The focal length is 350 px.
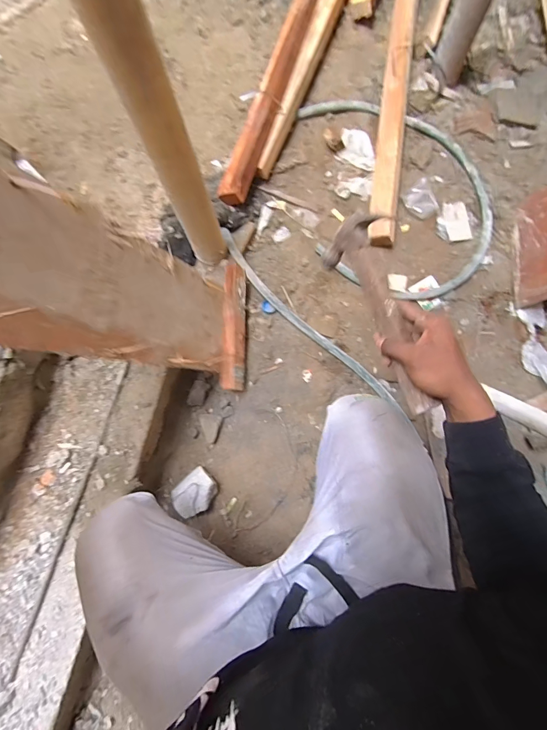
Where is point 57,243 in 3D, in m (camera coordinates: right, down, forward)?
(-0.264, -0.149, 0.427)

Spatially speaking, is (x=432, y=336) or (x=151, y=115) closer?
(x=432, y=336)

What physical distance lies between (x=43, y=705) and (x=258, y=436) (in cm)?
57.6

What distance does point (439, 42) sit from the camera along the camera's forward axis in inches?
37.88

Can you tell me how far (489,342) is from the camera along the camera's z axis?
2.816 feet

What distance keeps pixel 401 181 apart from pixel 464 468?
798 mm

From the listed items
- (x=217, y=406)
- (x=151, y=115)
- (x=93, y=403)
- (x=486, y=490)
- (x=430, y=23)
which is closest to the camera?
(x=486, y=490)

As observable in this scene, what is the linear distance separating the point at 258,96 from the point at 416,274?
2.010ft

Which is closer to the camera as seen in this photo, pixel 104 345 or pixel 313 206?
pixel 104 345

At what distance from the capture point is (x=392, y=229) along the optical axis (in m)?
0.870

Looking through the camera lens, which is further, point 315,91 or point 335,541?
point 315,91

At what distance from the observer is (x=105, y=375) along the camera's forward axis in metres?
0.708

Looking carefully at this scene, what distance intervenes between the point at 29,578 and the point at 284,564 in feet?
1.597

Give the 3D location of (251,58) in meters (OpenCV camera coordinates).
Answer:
(-0.067, -0.918, 1.051)

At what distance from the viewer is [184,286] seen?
65.8cm

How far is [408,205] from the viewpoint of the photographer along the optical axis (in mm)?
903

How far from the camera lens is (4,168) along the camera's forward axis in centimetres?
37.0

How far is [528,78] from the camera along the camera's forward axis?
1076 mm

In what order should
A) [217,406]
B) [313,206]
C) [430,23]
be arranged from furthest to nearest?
[430,23] → [313,206] → [217,406]

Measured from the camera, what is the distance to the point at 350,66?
3.388ft

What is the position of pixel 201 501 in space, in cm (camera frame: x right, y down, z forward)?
(-15.3, 29.3, 75.0)

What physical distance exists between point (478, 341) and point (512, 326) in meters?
0.097

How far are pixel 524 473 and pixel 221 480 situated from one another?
597 millimetres
